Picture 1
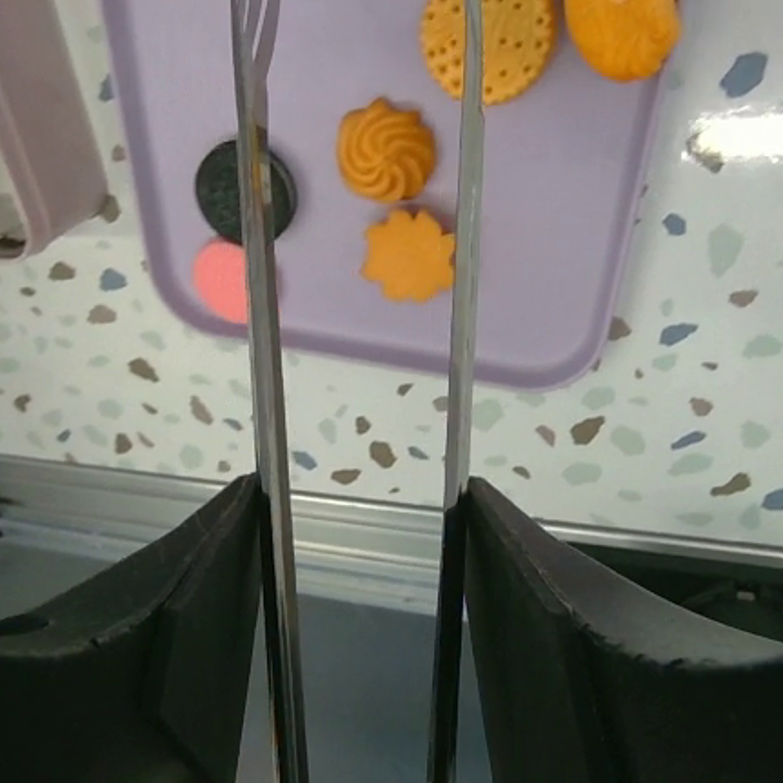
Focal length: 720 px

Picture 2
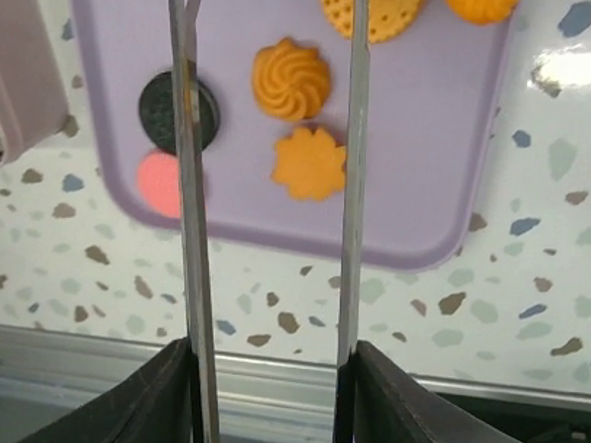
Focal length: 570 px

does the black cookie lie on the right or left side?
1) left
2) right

1) left

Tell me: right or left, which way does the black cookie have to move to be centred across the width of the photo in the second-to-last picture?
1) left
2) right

2) right

